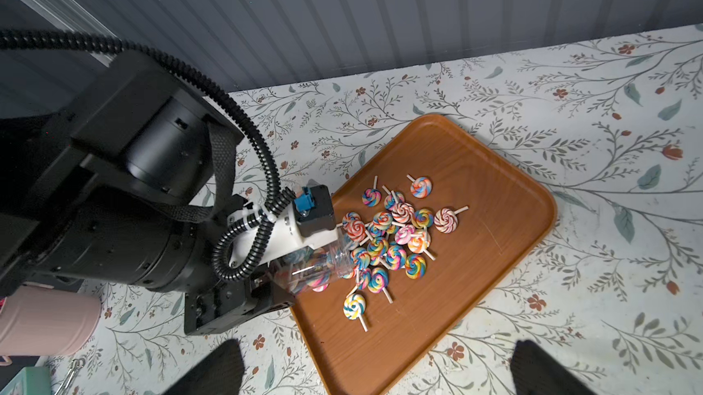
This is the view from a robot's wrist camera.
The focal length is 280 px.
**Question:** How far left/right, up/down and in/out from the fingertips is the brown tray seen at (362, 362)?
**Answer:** 22 mm left, 189 mm down, 129 mm forward

